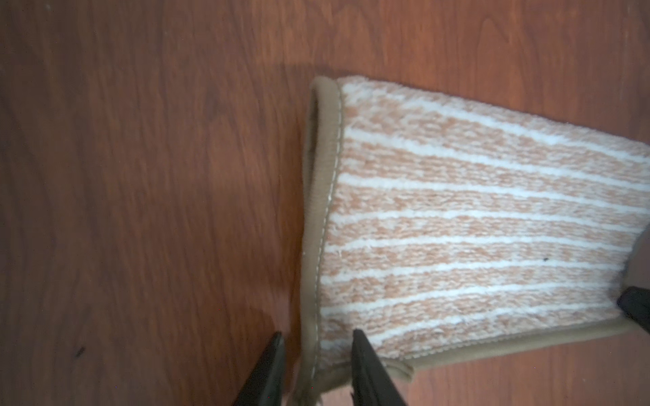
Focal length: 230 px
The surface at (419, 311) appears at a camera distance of 11.3cm.
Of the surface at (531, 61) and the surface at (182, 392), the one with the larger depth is the surface at (531, 61).
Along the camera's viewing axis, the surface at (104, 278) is 7.9cm out.
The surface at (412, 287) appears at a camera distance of 10.8cm.
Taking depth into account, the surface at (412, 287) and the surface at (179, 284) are 10.0cm apart.
